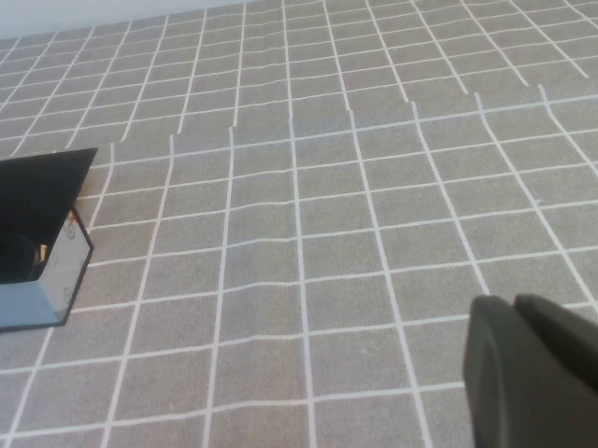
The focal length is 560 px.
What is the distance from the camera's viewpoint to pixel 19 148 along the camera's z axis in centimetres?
49.7

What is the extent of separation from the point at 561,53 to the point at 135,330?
0.44 metres

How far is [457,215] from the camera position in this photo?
35.9 cm

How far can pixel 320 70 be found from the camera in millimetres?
543

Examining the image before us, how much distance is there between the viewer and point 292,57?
0.57m

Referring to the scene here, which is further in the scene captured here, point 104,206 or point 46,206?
point 104,206

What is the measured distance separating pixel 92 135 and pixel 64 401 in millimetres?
279

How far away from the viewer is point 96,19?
720 mm

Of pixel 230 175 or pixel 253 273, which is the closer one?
pixel 253 273

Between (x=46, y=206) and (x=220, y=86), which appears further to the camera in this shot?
(x=220, y=86)

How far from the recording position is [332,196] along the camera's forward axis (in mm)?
389

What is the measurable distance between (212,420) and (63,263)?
5.52 inches

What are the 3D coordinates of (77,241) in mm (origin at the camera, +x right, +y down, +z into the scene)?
(-134, 7, 355)

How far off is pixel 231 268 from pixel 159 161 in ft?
0.48

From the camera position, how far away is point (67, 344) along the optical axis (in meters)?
0.31

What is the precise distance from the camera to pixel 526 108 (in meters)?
0.44

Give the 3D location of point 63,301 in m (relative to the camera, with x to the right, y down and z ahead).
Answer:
(-0.134, 0.042, 0.332)
